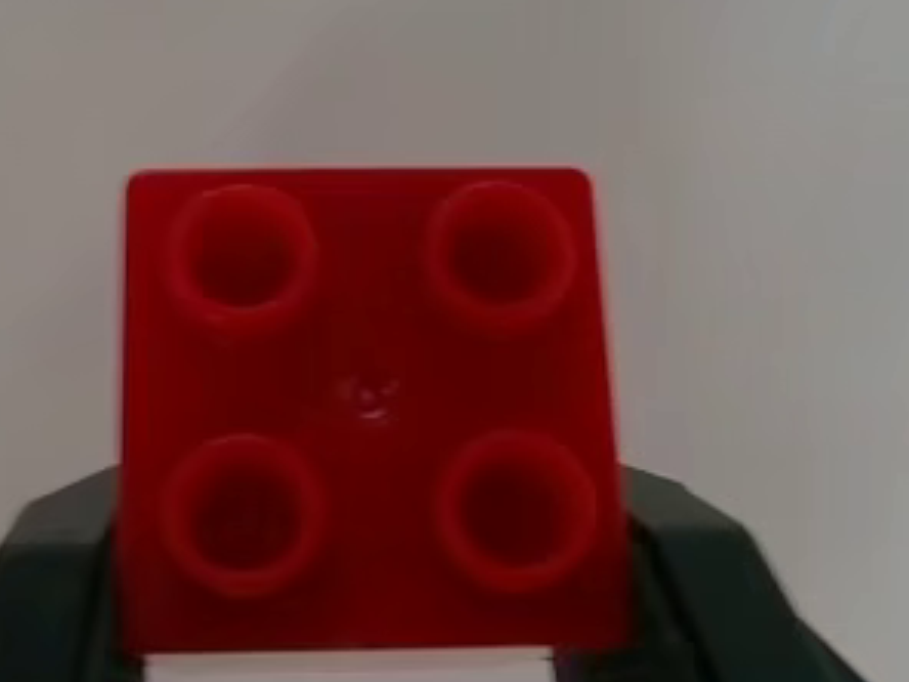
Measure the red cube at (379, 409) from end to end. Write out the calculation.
Physical span ≈ 3.1 cm
Edges: (125, 413), (610, 406)
Span in pixels = √((610 − 125)² + (413 − 406)²) = 485 px
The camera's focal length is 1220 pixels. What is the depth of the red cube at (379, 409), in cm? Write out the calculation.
Distance from the camera = focal length × physical span / span in pixels = 1220 × 3.1 / 485 = 7.8 cm
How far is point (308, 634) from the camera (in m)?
0.07
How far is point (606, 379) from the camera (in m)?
0.08
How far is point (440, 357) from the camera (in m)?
0.08
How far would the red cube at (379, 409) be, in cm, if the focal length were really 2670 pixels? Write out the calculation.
Distance from the camera = focal length × physical span / span in pixels = 2670 × 3.1 / 485 = 17.1 cm
